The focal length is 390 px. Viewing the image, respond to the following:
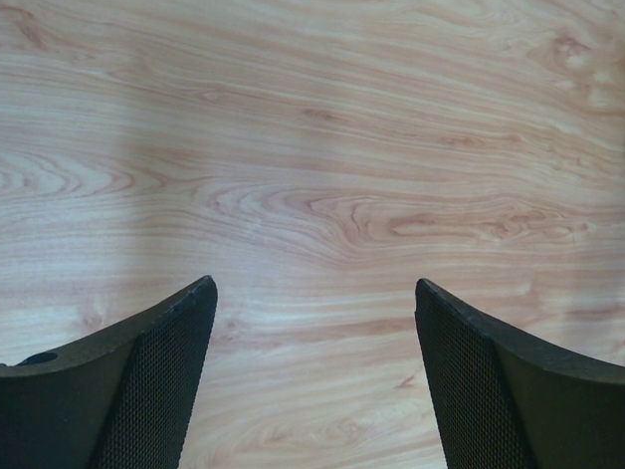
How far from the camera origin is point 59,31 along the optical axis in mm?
218

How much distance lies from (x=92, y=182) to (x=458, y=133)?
29.7 centimetres

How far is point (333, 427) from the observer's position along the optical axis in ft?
1.17

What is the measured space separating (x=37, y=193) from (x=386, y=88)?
10.03 inches

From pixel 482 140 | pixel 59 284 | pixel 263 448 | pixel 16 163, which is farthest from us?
pixel 482 140

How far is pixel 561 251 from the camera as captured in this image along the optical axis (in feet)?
1.47

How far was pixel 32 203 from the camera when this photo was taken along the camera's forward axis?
228mm

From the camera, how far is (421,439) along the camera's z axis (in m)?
0.41

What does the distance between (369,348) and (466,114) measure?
0.758 ft

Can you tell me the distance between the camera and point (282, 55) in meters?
0.27

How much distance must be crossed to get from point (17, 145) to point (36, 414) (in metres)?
0.22

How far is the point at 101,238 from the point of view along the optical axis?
9.71 inches

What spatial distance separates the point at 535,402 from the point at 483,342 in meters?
0.02

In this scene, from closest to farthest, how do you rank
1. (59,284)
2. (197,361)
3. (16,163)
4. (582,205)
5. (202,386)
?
1. (197,361)
2. (16,163)
3. (59,284)
4. (202,386)
5. (582,205)

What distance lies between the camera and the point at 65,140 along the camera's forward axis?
0.23 m

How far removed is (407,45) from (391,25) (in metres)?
0.02

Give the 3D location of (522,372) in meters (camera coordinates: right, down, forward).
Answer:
(0.039, 0.026, 0.071)

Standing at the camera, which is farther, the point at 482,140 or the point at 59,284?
the point at 482,140

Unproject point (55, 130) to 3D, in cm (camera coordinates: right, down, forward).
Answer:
(-15.0, -6.0, 22.6)

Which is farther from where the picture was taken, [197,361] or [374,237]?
[374,237]

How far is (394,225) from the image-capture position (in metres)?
0.34

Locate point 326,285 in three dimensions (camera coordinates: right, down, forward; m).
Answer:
(0.012, 0.042, 0.323)

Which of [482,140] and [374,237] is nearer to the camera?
[374,237]
